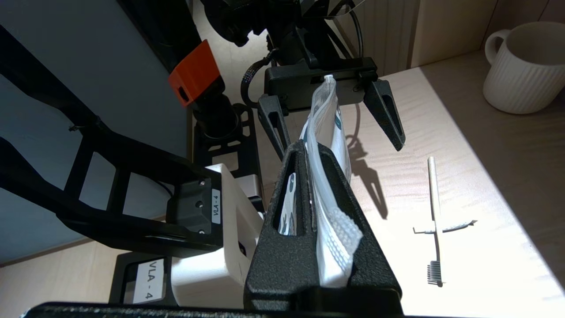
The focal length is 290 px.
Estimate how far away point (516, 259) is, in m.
0.327
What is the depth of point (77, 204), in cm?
20.6
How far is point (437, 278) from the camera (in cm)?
32.5
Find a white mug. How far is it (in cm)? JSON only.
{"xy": [524, 82], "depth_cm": 38.3}
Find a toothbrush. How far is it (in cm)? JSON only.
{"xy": [436, 268], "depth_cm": 33.0}
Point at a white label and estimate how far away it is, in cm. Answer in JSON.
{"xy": [148, 293], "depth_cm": 48.5}
